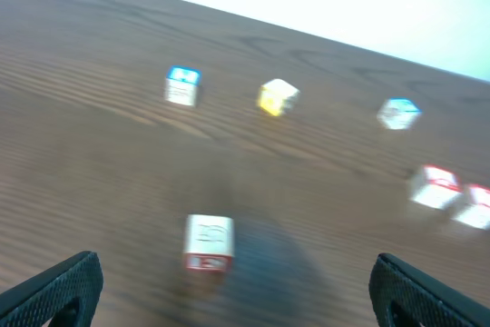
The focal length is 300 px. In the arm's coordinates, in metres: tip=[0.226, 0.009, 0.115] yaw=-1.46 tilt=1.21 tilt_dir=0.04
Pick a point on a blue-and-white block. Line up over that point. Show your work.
Blue-and-white block: at (399, 113)
Where the gripper would land: below the image
Gap right in the image ~ 0.236 m
Gap up in the image ~ 0.267 m
Image right, in the arm's axes = (cos(yaw), sin(yaw)) = (cos(-1.46), sin(-1.46)) = (0.111, -0.994)
Image up, in the arm's axes = (-sin(yaw), cos(yaw)) = (0.994, 0.111)
Move = gap right * image right + gap up * image up = 0.236 * (0.111, -0.994) + 0.267 * (0.994, 0.111) = (0.292, -0.205) m
Target = tip + move = (0.226, 0.009) + (0.292, -0.205) = (0.518, -0.196) m
Length of the move = sqrt(0.292**2 + (-0.205)**2) = 0.357 m
Already lined up (within 0.02 m)? 0.357 >= 0.02, so no
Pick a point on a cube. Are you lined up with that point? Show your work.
Cube: at (183, 77)
Where the gripper would land: below the image
Gap right in the image ~ -0.039 m
Gap up in the image ~ 0.249 m
Image right, in the arm's axes = (cos(yaw), sin(yaw)) = (cos(-1.46), sin(-1.46)) = (0.111, -0.994)
Image up, in the arm's axes = (-sin(yaw), cos(yaw)) = (0.994, 0.111)
Move = gap right * image right + gap up * image up = -0.039 * (0.111, -0.994) + 0.249 * (0.994, 0.111) = (0.243, 0.066) m
Target = tip + move = (0.226, 0.009) + (0.243, 0.066) = (0.469, 0.075) m
Length of the move = sqrt(0.243**2 + 0.066**2) = 0.252 m
Lined up (within 0.02 m)? 0.252 >= 0.02, so no
